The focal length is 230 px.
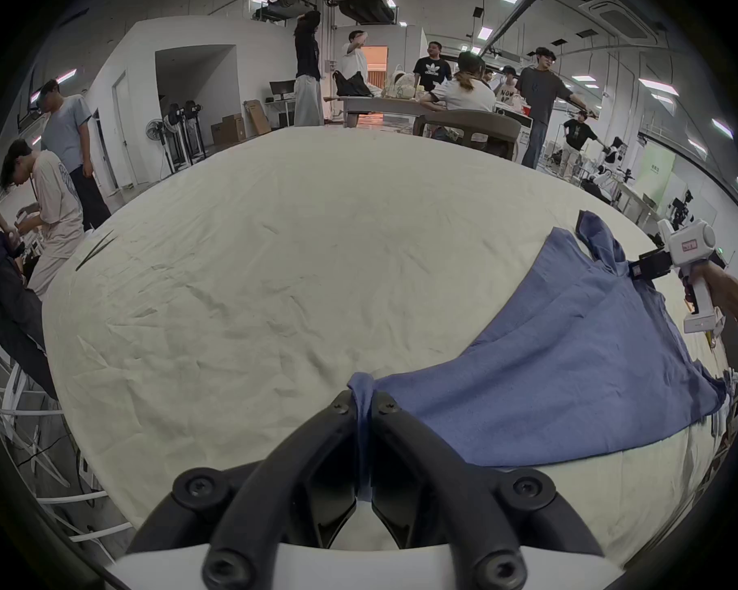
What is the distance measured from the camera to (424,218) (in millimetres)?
279

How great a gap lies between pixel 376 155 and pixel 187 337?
1.732 ft

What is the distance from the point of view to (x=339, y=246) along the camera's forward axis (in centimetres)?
23.2

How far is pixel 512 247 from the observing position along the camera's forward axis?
0.834 feet

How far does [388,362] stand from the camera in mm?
150

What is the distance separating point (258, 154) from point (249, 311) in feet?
1.815

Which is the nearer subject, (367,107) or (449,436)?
(449,436)

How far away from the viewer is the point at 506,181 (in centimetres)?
45.9

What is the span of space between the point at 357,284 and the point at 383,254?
49mm

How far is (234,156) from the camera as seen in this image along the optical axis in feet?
1.703

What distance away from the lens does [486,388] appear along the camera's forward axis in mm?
147

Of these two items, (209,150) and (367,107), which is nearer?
(367,107)

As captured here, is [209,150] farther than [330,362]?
Yes

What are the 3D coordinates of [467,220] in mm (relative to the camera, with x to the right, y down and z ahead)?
(135, -102, 288)

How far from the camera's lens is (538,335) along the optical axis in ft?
0.565

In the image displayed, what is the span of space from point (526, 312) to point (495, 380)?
8.0 cm

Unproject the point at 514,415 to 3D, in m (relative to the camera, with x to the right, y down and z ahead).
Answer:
(0.107, 0.089, 0.133)

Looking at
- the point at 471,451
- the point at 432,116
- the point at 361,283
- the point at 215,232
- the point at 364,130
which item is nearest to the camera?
the point at 471,451

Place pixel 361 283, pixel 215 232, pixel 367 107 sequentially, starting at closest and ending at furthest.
1. pixel 361 283
2. pixel 215 232
3. pixel 367 107

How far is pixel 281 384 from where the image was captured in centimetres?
13.4

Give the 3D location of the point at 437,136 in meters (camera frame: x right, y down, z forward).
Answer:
(0.478, -1.084, 1.293)

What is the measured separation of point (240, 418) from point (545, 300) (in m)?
0.285

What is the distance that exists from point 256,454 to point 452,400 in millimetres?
130
